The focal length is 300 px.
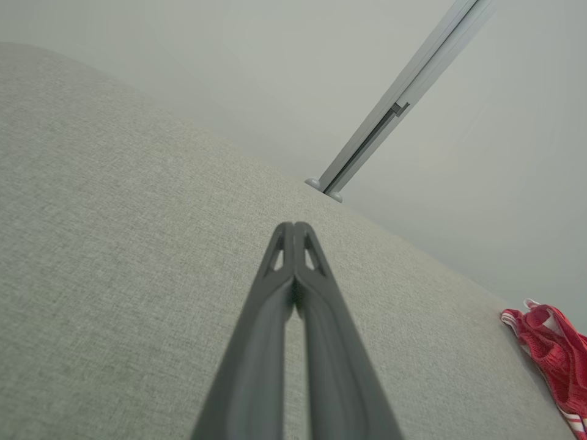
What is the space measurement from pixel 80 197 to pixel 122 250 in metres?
0.055

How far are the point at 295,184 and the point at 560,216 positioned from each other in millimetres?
774

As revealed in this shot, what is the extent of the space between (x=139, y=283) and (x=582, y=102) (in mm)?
869

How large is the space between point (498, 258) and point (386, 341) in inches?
30.52

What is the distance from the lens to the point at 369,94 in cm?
64.0

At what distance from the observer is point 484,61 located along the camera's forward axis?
1.897 ft

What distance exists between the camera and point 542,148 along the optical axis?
26.02 inches

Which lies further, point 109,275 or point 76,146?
point 76,146

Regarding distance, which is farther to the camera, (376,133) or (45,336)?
(376,133)

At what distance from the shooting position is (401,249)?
44.3 centimetres

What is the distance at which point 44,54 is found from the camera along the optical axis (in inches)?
14.22

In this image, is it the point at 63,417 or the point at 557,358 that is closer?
the point at 63,417

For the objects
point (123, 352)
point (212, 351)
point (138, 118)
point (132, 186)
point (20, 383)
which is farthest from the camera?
point (138, 118)

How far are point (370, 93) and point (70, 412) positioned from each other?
2.217 ft

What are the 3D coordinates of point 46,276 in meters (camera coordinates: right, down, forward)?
(-0.139, 0.032, 0.169)

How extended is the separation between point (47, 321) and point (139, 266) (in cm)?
5.6

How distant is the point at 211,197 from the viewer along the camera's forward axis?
29.2 cm

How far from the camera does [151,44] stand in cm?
63.2

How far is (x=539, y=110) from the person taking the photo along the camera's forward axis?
2.025 ft

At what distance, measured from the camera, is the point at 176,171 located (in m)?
0.294

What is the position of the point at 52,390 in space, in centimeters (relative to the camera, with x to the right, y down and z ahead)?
(-11.1, 7.9, 13.8)

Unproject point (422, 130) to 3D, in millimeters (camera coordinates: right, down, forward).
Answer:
(296, -205, 673)

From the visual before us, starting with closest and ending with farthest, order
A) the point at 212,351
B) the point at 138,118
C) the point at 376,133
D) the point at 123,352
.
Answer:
the point at 123,352
the point at 212,351
the point at 138,118
the point at 376,133
